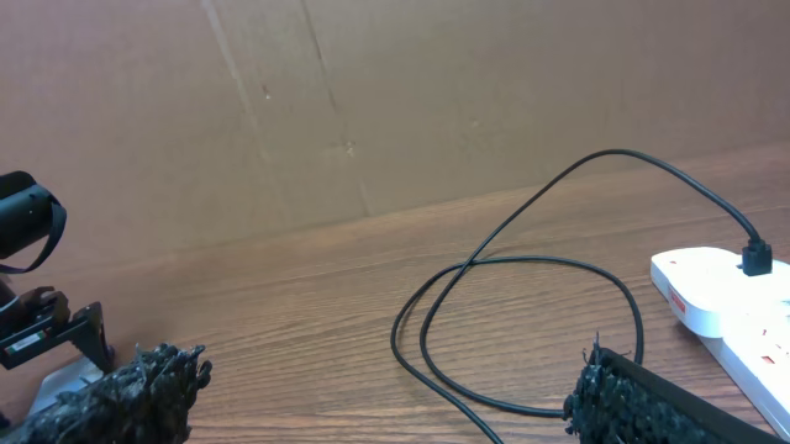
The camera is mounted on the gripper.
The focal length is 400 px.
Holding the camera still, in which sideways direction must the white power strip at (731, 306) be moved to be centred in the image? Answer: Left.
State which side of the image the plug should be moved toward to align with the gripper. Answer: Left.
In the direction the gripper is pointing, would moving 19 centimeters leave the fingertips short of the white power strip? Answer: No.
